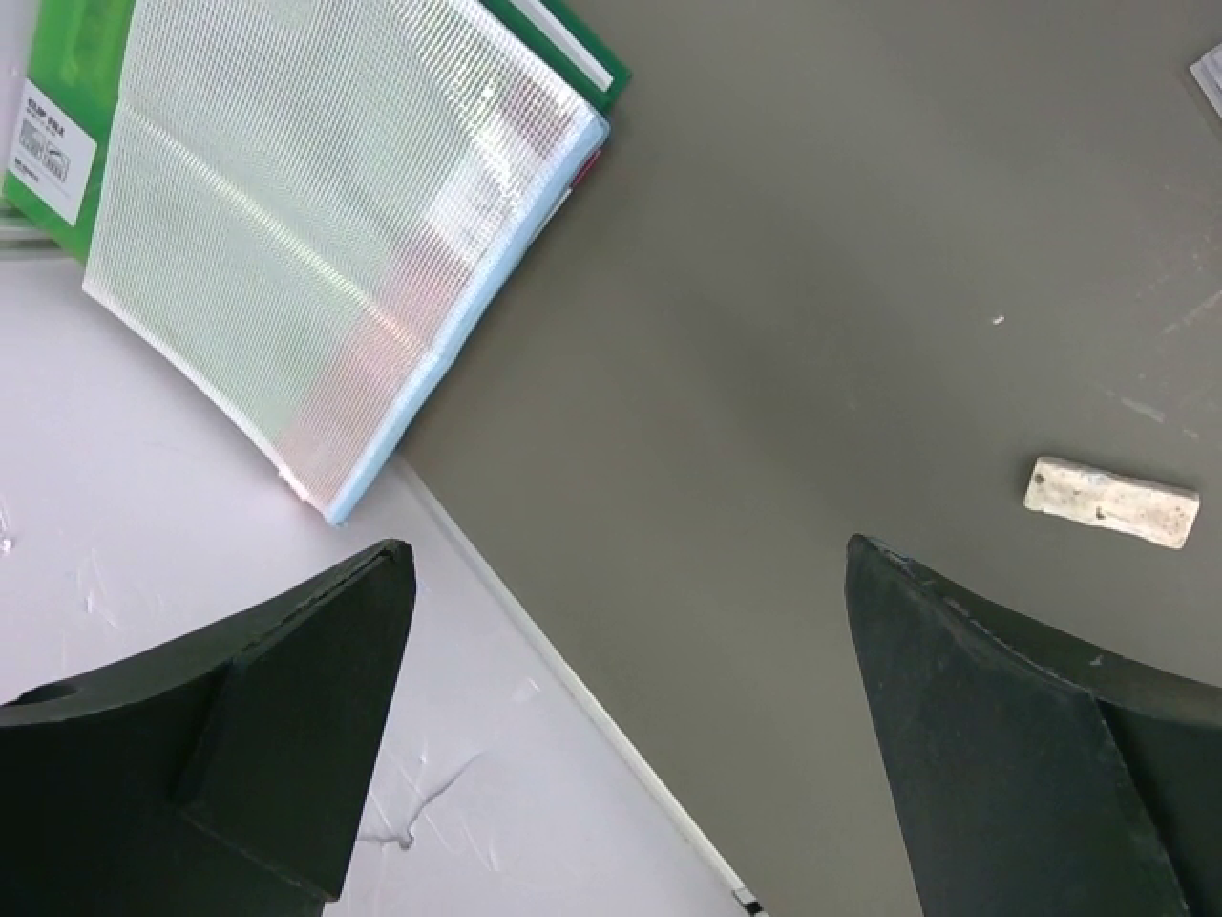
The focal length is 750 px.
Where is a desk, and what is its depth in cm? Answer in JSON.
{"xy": [802, 289], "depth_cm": 32.8}
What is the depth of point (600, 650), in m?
0.456
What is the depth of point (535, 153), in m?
0.340
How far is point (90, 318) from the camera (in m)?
0.502
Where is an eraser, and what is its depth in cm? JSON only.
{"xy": [1114, 501], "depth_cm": 27.8}
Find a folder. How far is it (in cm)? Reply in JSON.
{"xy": [325, 230], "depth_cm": 40.6}
